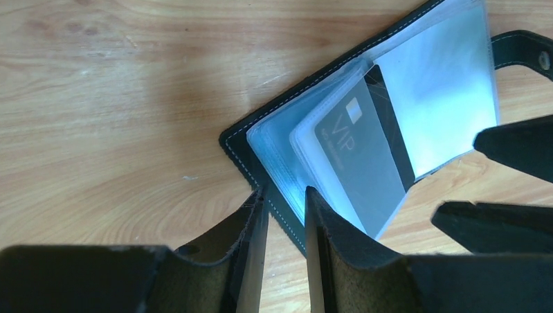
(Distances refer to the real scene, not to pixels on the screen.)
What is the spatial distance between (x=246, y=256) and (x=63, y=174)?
0.361 feet

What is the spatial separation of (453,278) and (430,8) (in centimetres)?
15.8

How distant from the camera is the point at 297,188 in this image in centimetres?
16.3

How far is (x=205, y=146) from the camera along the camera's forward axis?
148 millimetres

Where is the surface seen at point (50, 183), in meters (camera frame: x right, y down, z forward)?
(-0.099, 0.012, 0.134)

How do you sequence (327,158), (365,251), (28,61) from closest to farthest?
(365,251)
(28,61)
(327,158)

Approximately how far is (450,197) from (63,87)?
246 millimetres

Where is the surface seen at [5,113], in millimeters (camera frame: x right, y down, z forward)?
(-106, -17, 120)

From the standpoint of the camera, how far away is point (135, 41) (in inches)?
4.83

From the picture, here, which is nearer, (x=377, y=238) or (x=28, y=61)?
(x=28, y=61)

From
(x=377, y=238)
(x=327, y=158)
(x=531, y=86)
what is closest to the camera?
(x=327, y=158)

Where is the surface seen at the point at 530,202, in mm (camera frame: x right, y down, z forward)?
(228, 41, 256)

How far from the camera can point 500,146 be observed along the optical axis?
0.13m

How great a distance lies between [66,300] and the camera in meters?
0.03

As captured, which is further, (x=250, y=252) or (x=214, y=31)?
(x=214, y=31)

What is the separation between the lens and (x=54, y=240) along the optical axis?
0.475ft

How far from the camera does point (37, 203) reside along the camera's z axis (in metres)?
0.14

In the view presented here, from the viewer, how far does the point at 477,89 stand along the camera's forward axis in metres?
0.17

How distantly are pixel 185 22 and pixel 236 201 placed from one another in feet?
0.30

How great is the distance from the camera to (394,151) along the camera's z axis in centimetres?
17.1

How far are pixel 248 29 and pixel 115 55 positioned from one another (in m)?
0.06

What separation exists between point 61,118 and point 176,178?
0.176 feet

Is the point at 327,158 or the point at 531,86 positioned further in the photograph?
the point at 531,86
